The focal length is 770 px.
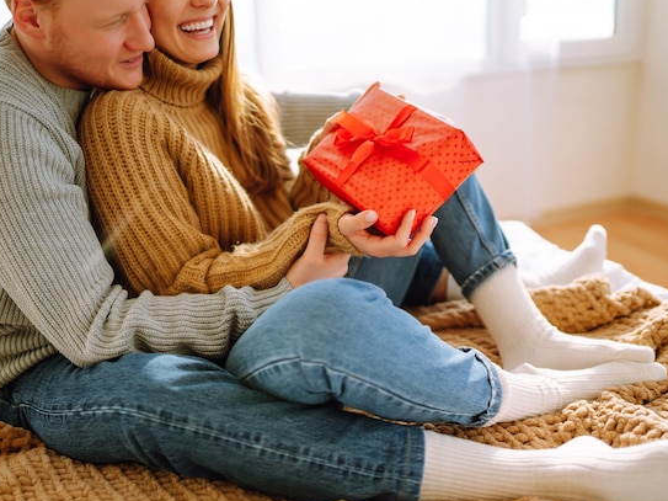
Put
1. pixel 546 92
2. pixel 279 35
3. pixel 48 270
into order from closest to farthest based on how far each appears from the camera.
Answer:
pixel 48 270
pixel 279 35
pixel 546 92

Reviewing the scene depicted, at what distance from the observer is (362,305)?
94 cm

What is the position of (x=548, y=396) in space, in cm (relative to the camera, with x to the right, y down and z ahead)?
(30, 21, 109)

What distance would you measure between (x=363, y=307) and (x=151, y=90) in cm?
50

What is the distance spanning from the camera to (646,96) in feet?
8.45

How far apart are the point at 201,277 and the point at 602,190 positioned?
1.96 metres

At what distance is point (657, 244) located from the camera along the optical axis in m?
2.33

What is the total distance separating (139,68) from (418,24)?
1.19 meters

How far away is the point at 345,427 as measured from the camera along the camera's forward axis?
3.06 ft

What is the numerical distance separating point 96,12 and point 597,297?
0.97 metres

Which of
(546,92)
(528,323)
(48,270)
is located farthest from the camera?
(546,92)

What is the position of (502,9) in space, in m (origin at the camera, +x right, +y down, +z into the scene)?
(0.49, -0.69, 2.24)

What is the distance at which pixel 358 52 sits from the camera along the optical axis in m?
2.07

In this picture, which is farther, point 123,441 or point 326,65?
point 326,65

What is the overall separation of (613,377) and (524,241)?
2.18ft

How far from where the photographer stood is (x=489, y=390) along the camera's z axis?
1.01 metres

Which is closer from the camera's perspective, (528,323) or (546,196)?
(528,323)

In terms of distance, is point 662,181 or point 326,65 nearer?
point 326,65

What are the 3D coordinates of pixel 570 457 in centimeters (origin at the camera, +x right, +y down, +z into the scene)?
(29, 25, 94)

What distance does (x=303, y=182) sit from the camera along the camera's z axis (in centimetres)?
131

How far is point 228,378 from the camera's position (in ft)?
3.19

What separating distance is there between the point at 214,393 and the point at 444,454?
0.94 ft

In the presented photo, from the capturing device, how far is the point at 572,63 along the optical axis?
2469 millimetres
